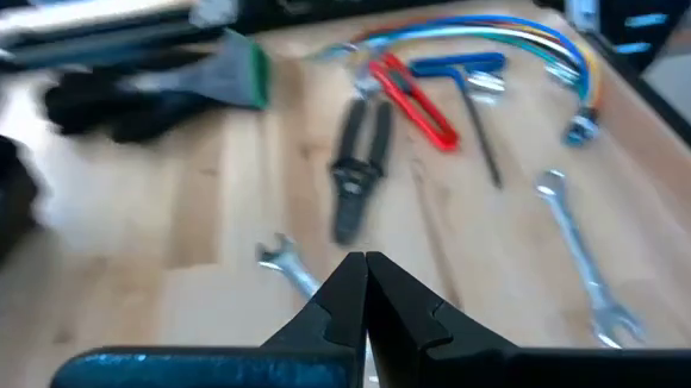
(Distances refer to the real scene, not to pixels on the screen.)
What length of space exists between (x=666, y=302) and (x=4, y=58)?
72.2cm

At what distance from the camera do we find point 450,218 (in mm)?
309

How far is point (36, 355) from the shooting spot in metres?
0.264

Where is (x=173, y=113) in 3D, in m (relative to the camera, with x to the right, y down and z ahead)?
(-0.175, -0.081, 0.386)

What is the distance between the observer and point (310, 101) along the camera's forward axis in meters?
0.408

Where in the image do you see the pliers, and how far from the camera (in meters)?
(355, 170), 0.337 meters

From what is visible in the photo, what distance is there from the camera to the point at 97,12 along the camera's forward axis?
1.791 feet

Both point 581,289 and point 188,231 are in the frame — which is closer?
point 581,289

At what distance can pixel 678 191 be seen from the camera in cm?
30.9

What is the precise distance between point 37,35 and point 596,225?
0.679 meters

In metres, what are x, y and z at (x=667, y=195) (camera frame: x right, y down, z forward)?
(0.252, 0.002, 0.307)

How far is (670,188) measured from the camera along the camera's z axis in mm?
311

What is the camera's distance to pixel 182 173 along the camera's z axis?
1.181ft

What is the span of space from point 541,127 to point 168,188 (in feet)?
1.141

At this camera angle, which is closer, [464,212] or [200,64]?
[464,212]

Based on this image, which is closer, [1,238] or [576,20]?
[1,238]

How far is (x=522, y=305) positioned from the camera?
263 millimetres

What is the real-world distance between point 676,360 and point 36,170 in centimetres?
48.5
